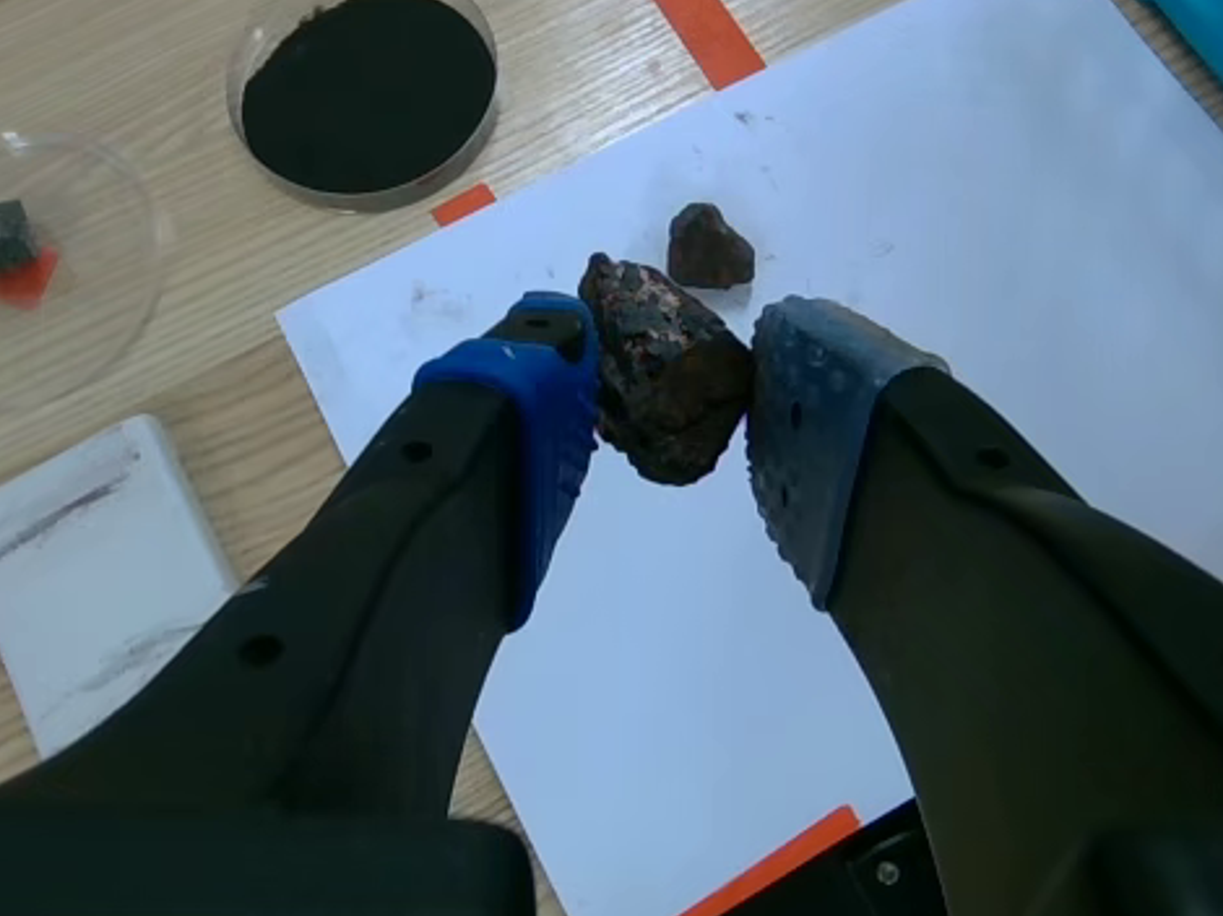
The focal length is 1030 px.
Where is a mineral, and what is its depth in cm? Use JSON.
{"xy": [664, 386], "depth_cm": 13.2}
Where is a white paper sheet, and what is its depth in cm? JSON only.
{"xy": [1099, 316], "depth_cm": 30.9}
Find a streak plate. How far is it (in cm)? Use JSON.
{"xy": [94, 586], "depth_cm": 27.2}
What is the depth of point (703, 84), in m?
0.336
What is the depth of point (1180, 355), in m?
0.305
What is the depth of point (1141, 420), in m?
0.299
